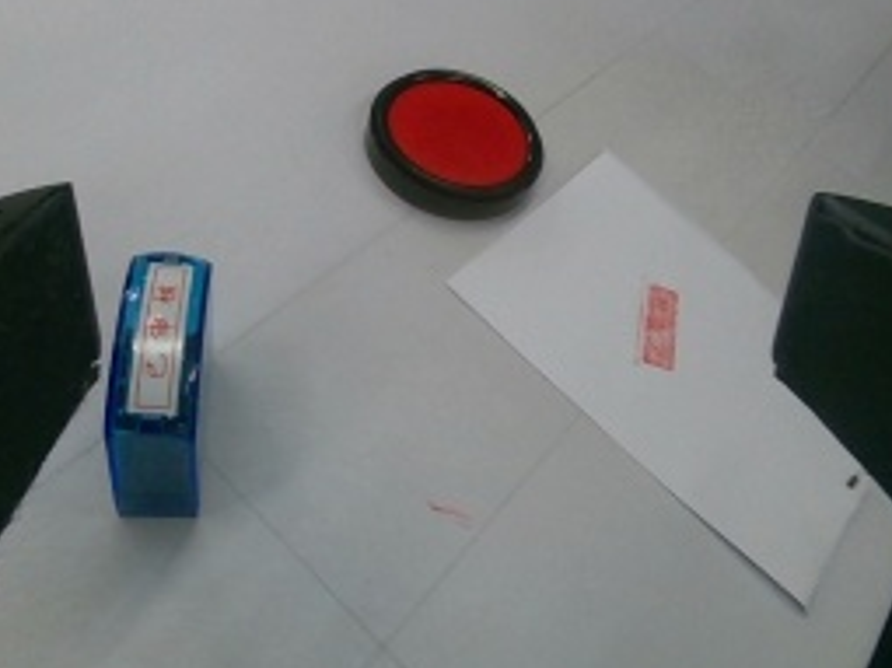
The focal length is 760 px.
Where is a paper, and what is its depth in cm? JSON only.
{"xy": [610, 288], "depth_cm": 28.1}
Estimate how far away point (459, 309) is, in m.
0.26
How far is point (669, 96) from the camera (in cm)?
35.6
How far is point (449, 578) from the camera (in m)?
0.21
